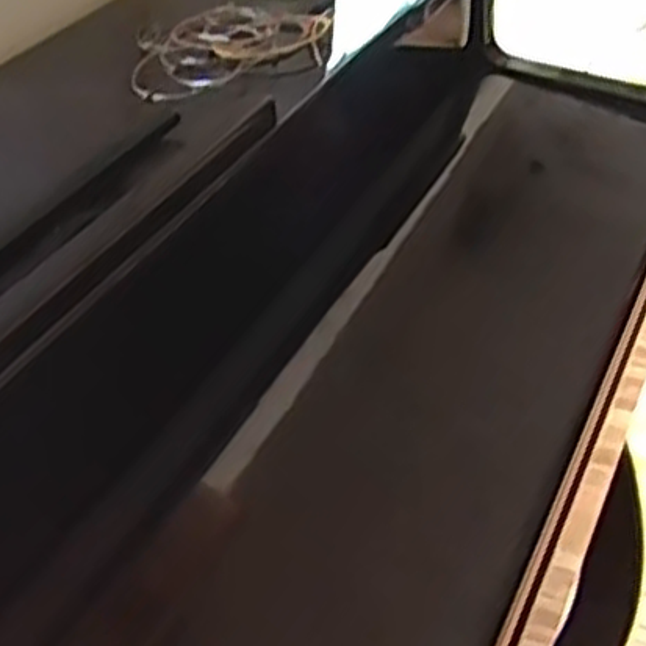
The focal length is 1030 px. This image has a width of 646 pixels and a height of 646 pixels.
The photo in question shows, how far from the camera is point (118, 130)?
56.6 cm

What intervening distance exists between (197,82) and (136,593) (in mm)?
889

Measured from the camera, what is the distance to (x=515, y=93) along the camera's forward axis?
0.86 metres

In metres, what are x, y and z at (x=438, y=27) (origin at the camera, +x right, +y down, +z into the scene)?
(0.097, -0.248, 0.855)

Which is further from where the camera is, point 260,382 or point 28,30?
point 260,382

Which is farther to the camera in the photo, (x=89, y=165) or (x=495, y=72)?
(x=495, y=72)

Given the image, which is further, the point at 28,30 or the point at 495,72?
the point at 495,72

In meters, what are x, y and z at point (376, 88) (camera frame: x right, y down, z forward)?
(0.048, -0.210, 0.912)

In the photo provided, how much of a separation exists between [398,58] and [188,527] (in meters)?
0.76

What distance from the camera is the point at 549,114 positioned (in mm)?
862

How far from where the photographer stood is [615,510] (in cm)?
120.8

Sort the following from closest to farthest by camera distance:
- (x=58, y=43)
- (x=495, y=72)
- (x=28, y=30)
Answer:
(x=58, y=43)
(x=28, y=30)
(x=495, y=72)

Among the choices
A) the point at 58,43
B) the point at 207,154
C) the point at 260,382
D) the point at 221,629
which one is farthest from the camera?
the point at 221,629

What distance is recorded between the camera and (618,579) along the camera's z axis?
3.986 feet

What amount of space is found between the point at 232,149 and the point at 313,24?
0.550 ft

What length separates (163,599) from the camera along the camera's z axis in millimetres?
1359

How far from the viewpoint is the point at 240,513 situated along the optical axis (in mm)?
1437

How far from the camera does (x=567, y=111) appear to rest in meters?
0.84

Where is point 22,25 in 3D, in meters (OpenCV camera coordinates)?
(-0.227, -0.225, 0.765)

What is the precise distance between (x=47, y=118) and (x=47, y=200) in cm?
7.7

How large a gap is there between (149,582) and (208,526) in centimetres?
11.9

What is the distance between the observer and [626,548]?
1.21 m

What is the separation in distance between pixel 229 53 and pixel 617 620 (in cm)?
87.9
